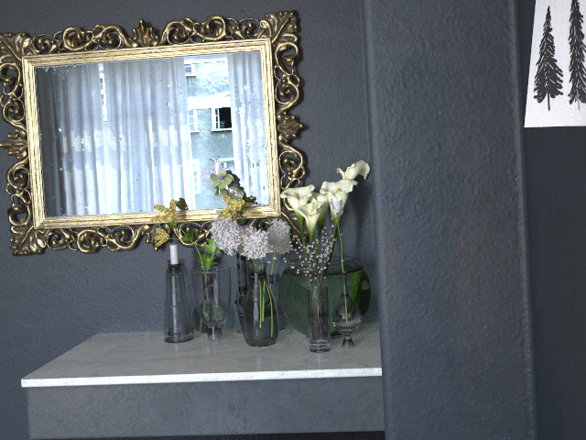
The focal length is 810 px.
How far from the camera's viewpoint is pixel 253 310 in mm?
2453

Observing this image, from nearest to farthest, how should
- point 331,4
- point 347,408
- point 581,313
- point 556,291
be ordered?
1. point 581,313
2. point 556,291
3. point 347,408
4. point 331,4

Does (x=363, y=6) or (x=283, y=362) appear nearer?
(x=363, y=6)

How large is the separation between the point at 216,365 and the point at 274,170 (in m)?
0.73

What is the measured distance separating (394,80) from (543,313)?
1.73 ft

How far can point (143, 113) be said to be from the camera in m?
2.76

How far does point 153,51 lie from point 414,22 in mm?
1356

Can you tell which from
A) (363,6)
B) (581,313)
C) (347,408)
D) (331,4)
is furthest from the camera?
(331,4)

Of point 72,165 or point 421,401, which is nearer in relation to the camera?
point 421,401

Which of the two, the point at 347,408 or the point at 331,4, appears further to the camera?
the point at 331,4

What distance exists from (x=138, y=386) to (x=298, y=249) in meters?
0.78

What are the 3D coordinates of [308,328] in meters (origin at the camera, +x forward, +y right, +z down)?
(2.48, 0.05, 0.33)

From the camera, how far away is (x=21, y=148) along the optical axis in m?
2.81

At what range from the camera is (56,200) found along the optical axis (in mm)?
2815

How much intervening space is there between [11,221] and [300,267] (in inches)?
41.9

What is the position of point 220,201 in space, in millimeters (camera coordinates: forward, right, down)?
(2752, -246, -64)

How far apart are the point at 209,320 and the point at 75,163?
734 mm

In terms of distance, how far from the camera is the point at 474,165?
1.59 metres

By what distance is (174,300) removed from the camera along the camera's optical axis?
261 cm

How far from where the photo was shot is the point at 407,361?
1636 mm

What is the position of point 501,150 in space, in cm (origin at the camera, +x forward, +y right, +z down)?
(159, 41, -14)

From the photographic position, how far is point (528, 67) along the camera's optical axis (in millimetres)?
1478

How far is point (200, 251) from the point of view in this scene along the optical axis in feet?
9.16
